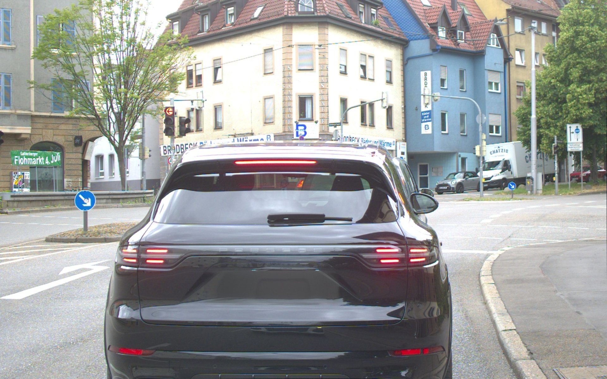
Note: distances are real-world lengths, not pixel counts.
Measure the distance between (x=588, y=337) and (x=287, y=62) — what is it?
203 ft

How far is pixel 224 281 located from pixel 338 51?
2547 inches

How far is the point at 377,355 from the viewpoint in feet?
18.1

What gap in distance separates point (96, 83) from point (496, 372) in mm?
51851

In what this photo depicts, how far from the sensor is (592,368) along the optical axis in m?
7.57

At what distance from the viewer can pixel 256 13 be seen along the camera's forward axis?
72.9 metres

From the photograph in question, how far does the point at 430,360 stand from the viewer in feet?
18.4

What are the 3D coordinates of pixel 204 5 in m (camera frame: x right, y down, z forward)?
(-7.13, -13.11, 79.48)

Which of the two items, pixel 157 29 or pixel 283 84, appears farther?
pixel 283 84

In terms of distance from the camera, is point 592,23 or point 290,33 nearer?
point 592,23

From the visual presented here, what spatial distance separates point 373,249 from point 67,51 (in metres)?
53.3

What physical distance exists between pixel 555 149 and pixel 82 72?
2844 cm

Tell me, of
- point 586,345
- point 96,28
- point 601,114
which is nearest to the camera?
point 586,345

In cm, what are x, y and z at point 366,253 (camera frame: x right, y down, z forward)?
(34, 35, 562)

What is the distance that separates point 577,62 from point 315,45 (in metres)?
16.3

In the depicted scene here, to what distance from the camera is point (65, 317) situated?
35.5ft

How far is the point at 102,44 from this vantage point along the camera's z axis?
53.0 meters

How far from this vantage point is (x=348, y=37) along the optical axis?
70.6 metres

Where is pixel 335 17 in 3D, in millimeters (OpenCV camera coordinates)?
(2159, -10569, 68650)

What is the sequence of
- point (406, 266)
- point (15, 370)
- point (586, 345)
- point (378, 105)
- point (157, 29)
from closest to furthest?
point (406, 266) → point (15, 370) → point (586, 345) → point (157, 29) → point (378, 105)

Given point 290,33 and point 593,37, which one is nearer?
point 593,37

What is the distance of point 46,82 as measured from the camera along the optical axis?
52.6 meters

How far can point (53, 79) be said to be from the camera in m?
56.4
